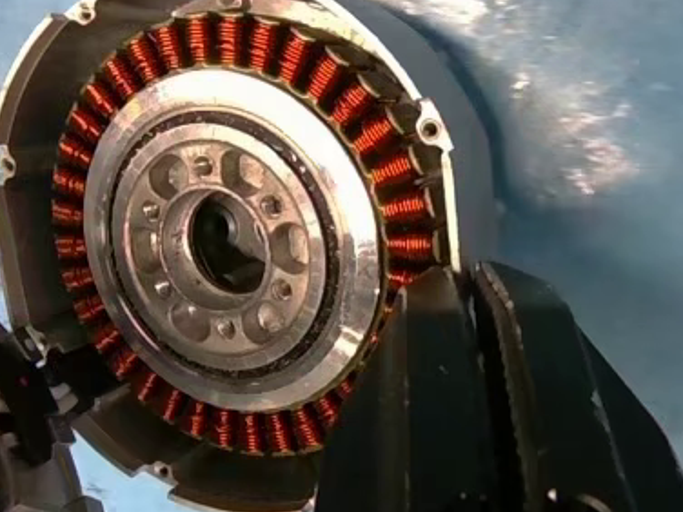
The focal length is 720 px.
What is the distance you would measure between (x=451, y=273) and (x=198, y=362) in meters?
0.05

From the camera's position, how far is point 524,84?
12.1 centimetres

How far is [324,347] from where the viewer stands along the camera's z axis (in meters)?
0.12

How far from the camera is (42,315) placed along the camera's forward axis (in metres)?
0.14

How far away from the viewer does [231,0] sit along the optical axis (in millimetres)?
118

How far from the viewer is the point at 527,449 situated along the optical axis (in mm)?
62

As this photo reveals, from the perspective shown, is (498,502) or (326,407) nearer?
(498,502)

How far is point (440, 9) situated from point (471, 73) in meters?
0.01

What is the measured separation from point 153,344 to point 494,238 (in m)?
0.06

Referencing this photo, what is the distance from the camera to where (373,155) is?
0.11m

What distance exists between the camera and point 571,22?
0.379 ft

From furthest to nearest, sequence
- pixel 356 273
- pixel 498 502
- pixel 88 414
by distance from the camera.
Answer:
1. pixel 88 414
2. pixel 356 273
3. pixel 498 502

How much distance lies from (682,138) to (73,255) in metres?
0.11

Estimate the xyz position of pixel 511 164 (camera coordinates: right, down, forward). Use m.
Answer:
(0.030, -0.016, 0.125)

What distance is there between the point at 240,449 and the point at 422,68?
0.240 feet

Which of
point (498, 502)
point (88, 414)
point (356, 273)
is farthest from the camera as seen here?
point (88, 414)

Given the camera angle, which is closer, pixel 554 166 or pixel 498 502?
pixel 498 502

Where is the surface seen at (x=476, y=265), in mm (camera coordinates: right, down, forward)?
(19, 1, 96)

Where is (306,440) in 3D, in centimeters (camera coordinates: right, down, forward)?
(-0.6, 3.1, 12.3)

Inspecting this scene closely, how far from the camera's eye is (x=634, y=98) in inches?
4.48

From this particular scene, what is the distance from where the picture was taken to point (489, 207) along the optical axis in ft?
0.38
